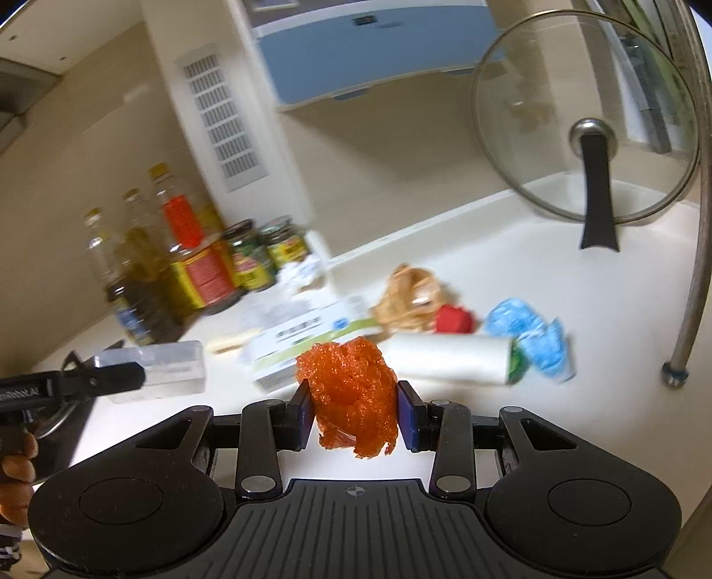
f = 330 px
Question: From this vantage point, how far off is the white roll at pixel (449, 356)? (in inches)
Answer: The range from the camera to the white roll at pixel (449, 356) is 10.5 inches.

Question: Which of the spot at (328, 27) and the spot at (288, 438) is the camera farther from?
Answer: Comparing the spot at (328, 27) with the spot at (288, 438), the object at greater depth is the spot at (328, 27).

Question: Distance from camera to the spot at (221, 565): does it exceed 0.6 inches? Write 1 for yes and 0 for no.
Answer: 1

